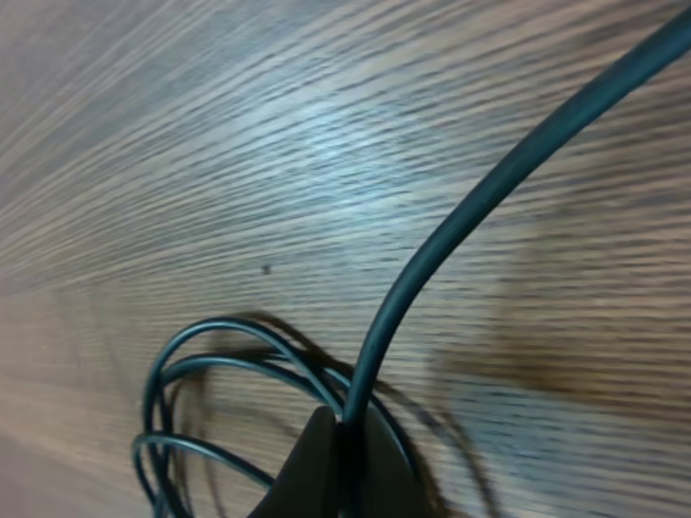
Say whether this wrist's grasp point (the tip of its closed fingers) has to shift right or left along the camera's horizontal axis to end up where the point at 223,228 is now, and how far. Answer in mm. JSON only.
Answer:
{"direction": "left", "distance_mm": 37}

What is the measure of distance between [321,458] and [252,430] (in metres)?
0.093

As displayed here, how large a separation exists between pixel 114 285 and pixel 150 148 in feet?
0.212

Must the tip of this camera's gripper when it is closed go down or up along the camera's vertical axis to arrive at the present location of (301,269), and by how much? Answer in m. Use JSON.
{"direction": "up", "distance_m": 0.032}

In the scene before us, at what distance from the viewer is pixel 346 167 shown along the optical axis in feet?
0.358

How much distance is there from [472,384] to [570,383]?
0.020 meters

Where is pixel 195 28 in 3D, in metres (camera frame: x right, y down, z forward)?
(-0.041, -0.064, 0.128)

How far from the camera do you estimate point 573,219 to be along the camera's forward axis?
84 mm

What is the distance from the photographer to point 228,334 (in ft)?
0.492

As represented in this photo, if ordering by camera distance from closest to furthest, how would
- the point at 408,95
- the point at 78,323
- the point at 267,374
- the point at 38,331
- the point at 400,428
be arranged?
1. the point at 408,95
2. the point at 400,428
3. the point at 267,374
4. the point at 78,323
5. the point at 38,331

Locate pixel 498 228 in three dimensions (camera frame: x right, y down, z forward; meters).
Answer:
(0.030, -0.006, 0.092)

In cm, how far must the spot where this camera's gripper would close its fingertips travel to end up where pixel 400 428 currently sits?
2.8

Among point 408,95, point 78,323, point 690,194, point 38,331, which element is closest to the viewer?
point 690,194

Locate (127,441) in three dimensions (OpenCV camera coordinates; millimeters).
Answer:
(-99, 83, 211)

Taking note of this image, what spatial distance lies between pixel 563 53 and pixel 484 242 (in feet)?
0.119

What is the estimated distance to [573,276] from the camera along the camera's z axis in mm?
86

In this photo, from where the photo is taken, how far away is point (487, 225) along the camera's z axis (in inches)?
3.66

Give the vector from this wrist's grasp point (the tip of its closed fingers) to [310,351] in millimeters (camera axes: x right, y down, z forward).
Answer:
(-10, -9, 35)

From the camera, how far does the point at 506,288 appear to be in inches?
3.69

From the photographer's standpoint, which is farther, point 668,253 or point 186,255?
point 186,255

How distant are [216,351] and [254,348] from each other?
0.019 meters

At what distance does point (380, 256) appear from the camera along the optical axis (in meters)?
0.109

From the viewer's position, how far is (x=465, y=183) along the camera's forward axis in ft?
0.307

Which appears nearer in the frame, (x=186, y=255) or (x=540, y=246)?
(x=540, y=246)

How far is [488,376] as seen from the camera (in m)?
0.100

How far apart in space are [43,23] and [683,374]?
222 mm

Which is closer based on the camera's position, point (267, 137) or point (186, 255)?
point (267, 137)
